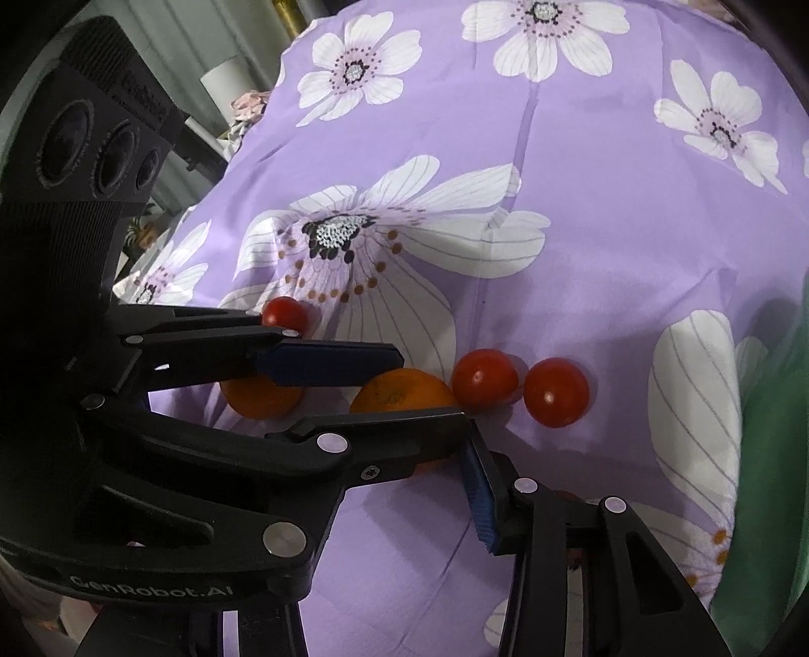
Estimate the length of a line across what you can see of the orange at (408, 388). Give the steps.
Physical size ≈ 3.4 cm
Opposite edges: (359, 391), (448, 387)
Size in the image = √((448 - 359)² + (391 - 387)²) = 89 px
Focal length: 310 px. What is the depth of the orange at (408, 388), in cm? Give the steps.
Depth = focal length · physical size / size in the image = 310 · 3.4 / 89 = 11.8 cm
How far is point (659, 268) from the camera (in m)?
0.11
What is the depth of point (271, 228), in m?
0.20
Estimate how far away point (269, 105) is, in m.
0.46
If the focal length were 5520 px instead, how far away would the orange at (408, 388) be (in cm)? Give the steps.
Depth = focal length · physical size / size in the image = 5520 · 3.4 / 89 = 210.9 cm
